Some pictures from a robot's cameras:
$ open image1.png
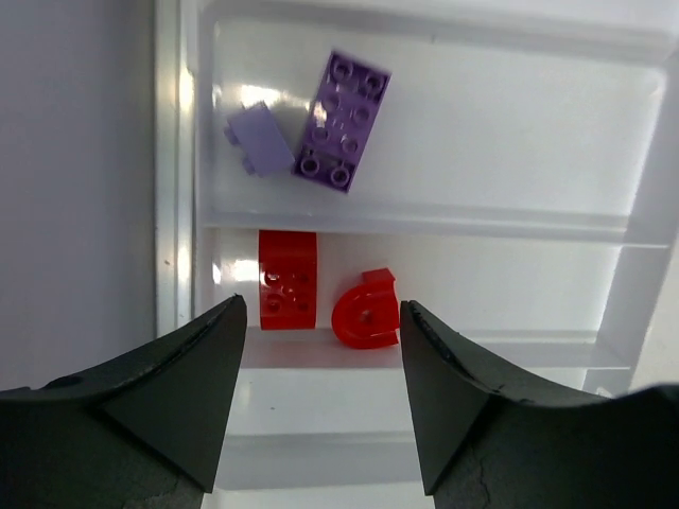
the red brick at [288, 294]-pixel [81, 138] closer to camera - Pixel [81, 138]
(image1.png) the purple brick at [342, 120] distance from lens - 20 centimeters
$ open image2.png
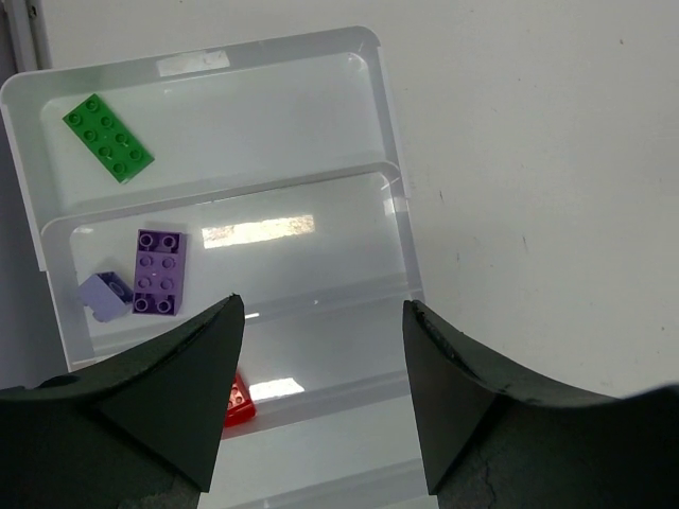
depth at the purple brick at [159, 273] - 31 centimeters
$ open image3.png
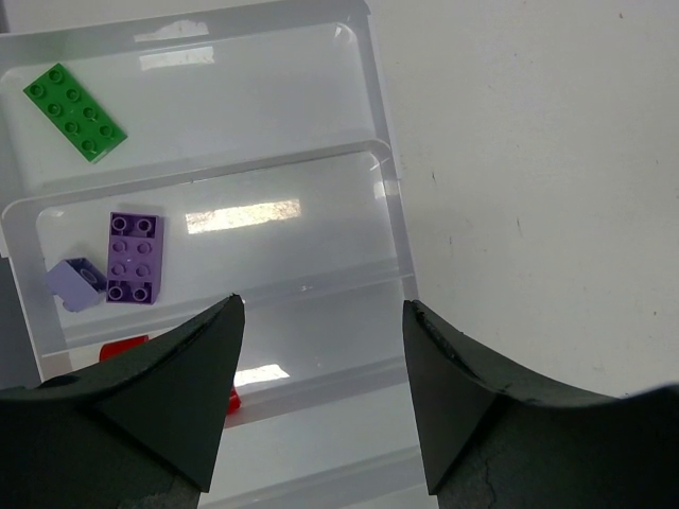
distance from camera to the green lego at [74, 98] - 29 centimeters
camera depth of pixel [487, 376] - 8 centimeters
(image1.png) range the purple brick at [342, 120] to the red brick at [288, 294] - 10 centimeters
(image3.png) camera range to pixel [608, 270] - 37 centimeters
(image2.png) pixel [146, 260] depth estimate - 31 centimeters
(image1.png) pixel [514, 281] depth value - 27 centimeters
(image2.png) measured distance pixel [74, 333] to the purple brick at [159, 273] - 7 centimeters
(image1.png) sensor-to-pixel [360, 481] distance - 26 centimeters
